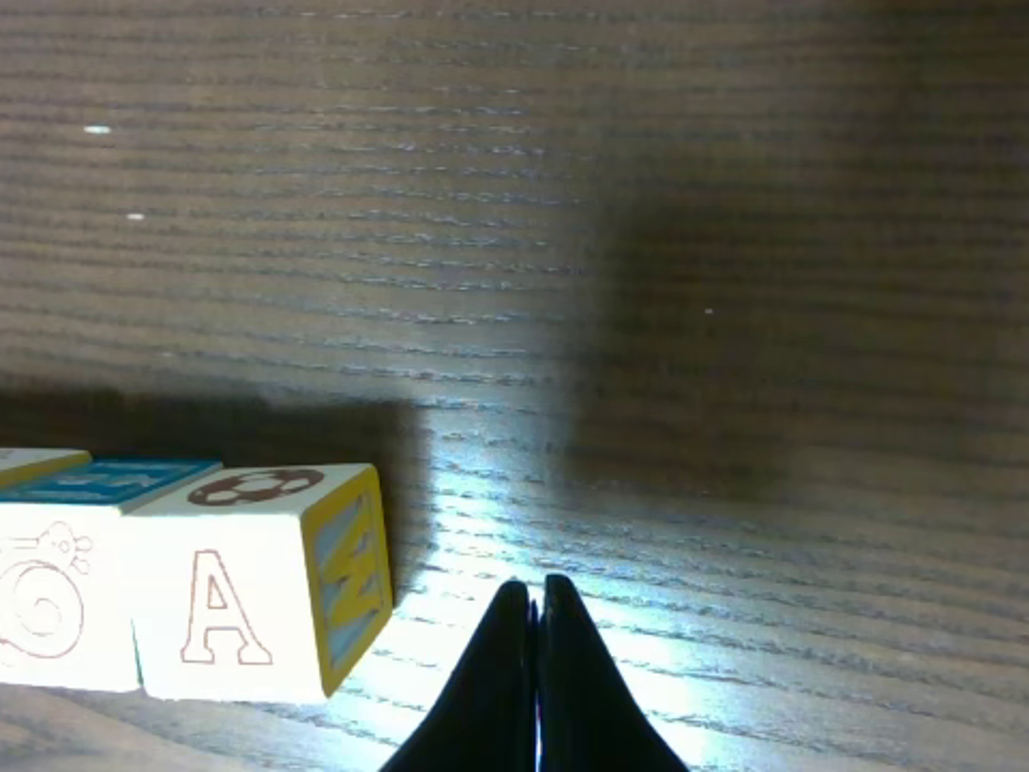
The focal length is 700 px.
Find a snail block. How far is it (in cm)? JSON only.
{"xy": [37, 526], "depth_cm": 10.6}
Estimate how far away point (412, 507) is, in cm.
12.7
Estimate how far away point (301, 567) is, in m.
0.100
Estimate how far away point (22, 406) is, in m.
0.140
